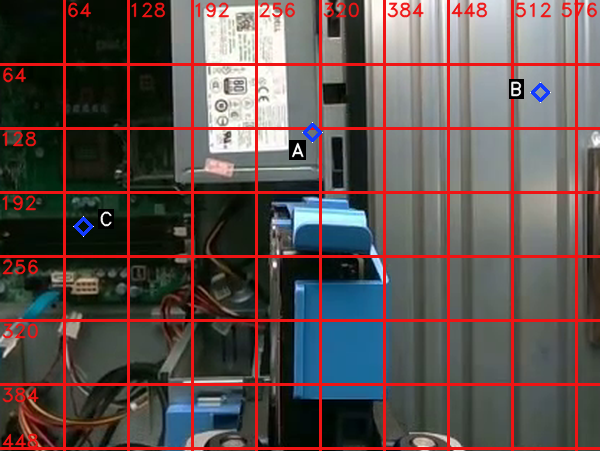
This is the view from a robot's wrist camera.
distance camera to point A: 0.300 meters
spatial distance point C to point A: 0.223 meters
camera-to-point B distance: 0.463 meters
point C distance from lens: 0.432 meters
